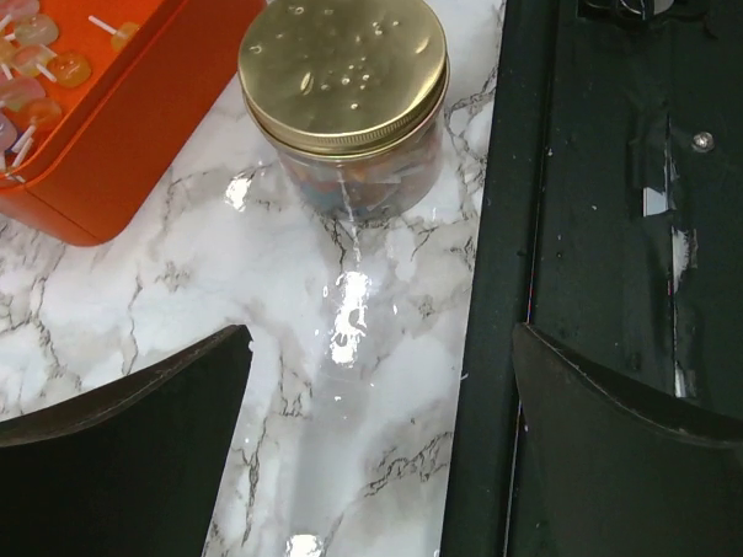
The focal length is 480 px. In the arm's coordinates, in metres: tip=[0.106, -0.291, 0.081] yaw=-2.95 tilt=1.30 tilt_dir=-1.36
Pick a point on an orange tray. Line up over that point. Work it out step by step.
Orange tray: at (91, 172)
Where the gripper would land: (393, 381)
Error right in the image ≈ -0.131 m
Error up in the image ≈ 0.085 m
Image right, in the arm's axes = (cos(yaw), sin(yaw)) = (cos(-2.95), sin(-2.95)) = (-0.982, -0.190)
Image up, in the arm's axes = (-sin(yaw), cos(yaw)) = (0.190, -0.982)
Move = error right · image right + error up · image up = -0.131 · (-0.982, -0.190) + 0.085 · (0.190, -0.982) = (0.145, -0.059) m
Goal = tip + move = (0.106, -0.291) + (0.145, -0.059) = (0.251, -0.350) m
Length of the move = √(0.145² + (-0.059)²) = 0.157 m
Already lined up (within 0.02 m)? 0.157 ≥ 0.02, so no
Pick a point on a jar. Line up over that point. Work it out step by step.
Jar: at (342, 60)
Where the gripper would land: (393, 381)
Error right in the image ≈ -0.014 m
Error up in the image ≈ 0.108 m
Image right, in the arm's axes = (cos(yaw), sin(yaw)) = (cos(-2.95), sin(-2.95)) = (-0.982, -0.190)
Image up, in the arm's axes = (-sin(yaw), cos(yaw)) = (0.190, -0.982)
Move = error right · image right + error up · image up = -0.014 · (-0.982, -0.190) + 0.108 · (0.190, -0.982) = (0.034, -0.103) m
Goal = tip + move = (0.106, -0.291) + (0.034, -0.103) = (0.140, -0.394) m
Length of the move = √(0.034² + (-0.103)²) = 0.108 m
Already lined up (within 0.02 m)? 0.108 ≥ 0.02, so no
